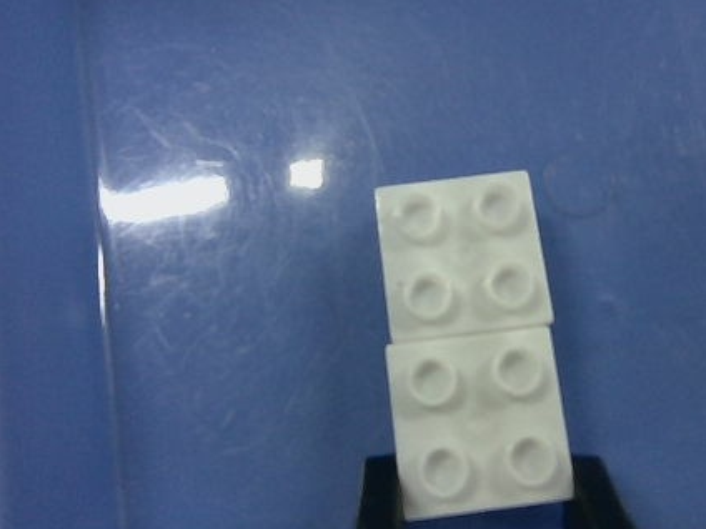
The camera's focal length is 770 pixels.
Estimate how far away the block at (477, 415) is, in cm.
13.6
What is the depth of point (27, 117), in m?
0.167
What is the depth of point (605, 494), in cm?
13.7
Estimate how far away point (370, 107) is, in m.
0.182
